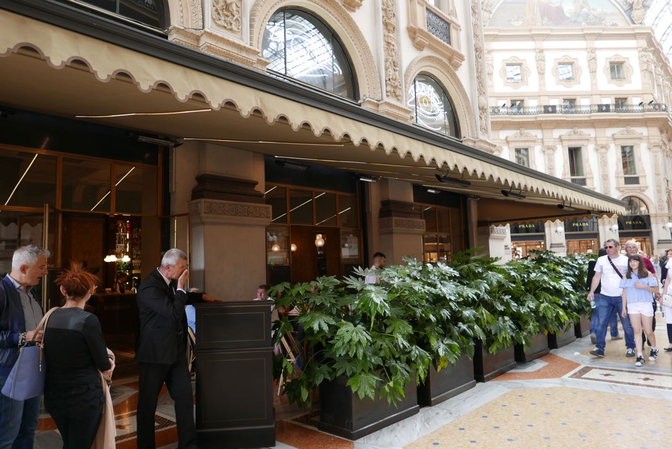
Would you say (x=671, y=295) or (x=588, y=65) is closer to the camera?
(x=671, y=295)

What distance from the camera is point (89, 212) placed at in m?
6.20

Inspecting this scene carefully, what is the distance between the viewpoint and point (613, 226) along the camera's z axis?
102 feet

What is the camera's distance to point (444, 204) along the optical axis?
521 inches

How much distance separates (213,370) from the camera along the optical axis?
401 cm

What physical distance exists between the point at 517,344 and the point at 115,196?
20.3 ft

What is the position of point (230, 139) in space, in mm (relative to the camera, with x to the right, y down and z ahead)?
(-1424, -1147, 6391)

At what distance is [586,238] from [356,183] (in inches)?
1267

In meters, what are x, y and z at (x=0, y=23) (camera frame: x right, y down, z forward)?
(-1.79, -1.07, 2.53)

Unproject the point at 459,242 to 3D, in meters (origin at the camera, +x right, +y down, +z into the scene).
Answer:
(3.64, 0.52, 13.92)

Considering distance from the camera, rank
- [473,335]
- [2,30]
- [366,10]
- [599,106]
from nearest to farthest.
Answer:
[2,30]
[473,335]
[366,10]
[599,106]

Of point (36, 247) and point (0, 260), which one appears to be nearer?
point (36, 247)

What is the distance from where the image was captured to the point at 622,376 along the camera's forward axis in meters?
6.01

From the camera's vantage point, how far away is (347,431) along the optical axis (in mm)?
4227

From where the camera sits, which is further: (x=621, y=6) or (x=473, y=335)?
(x=621, y=6)

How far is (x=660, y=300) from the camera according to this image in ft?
23.5

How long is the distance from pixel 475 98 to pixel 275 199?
831 centimetres

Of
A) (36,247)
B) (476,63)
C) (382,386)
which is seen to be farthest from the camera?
(476,63)

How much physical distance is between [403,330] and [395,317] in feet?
0.75

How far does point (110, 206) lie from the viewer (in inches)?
255

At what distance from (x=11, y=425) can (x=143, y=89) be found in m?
2.26

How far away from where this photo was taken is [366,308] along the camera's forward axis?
14.8 feet

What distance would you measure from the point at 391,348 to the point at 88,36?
3.48 meters
